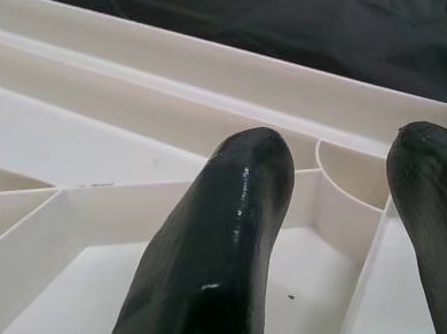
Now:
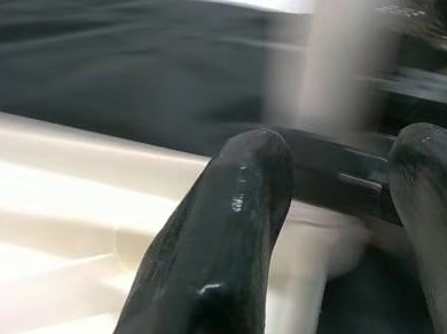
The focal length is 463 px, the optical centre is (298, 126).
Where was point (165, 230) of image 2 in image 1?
on the gripper
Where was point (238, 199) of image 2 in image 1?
on the gripper
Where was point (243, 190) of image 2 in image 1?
on the gripper
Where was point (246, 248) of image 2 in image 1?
on the gripper
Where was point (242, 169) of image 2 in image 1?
on the gripper
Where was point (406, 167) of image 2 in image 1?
on the gripper
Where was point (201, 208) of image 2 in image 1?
on the gripper
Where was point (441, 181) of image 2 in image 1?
on the gripper
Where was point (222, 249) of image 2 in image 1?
on the gripper
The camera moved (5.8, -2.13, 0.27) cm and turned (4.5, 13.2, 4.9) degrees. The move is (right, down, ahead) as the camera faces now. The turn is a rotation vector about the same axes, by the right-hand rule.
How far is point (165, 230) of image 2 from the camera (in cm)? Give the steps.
Match in image 1: it moves with the camera, so can't triangulate
Estimated depth: about 6.6 cm
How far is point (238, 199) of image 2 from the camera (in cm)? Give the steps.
Match in image 1: it moves with the camera, so can't triangulate
Estimated depth: about 6.7 cm
